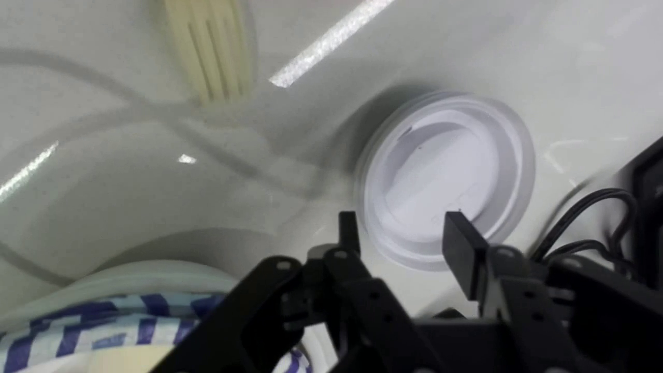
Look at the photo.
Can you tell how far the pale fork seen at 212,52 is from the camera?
0.151 meters
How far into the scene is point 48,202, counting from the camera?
0.156 meters
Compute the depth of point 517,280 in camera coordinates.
0.104 meters
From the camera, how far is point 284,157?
0.184 meters
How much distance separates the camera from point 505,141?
0.211 meters
